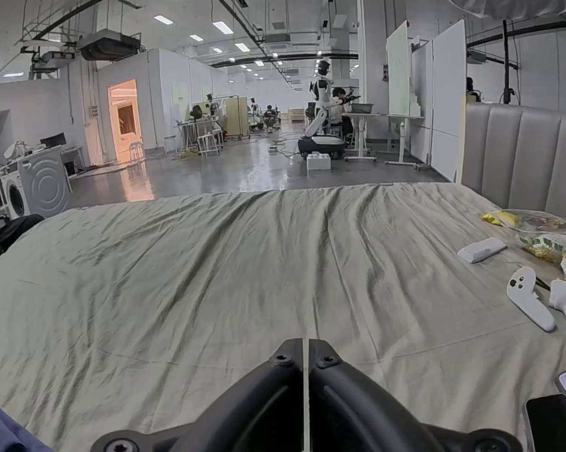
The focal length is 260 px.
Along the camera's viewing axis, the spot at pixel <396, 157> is 3961 millimetres out.
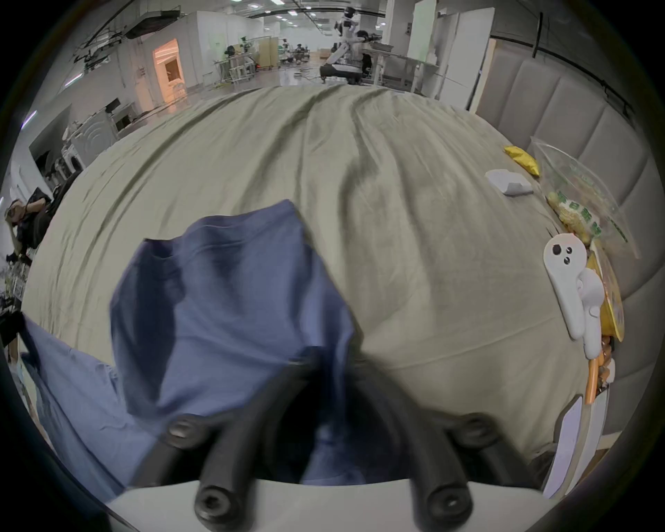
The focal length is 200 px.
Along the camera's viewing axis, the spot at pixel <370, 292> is 128 millimetres out.
